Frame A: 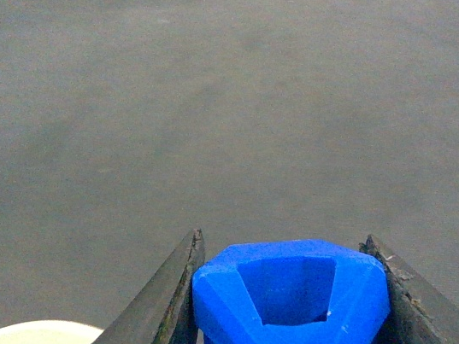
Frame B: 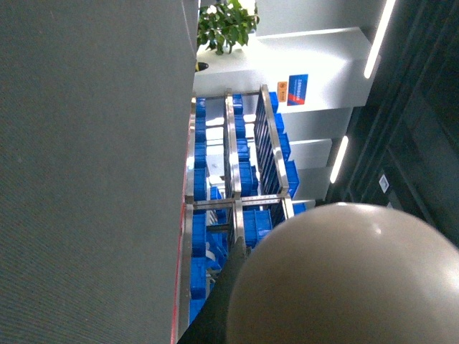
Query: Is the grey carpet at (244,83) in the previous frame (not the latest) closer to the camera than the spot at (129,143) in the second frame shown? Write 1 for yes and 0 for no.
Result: 0
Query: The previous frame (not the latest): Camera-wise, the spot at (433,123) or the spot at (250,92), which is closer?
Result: spot at (433,123)
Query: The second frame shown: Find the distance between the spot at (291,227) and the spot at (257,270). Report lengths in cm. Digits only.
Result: 1.6
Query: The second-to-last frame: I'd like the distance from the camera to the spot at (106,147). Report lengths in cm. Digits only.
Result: 52.8
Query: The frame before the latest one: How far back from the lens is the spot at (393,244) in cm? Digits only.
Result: 37.2
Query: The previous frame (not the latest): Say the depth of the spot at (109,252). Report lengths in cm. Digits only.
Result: 40.9
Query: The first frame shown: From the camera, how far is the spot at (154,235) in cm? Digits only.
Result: 41.9
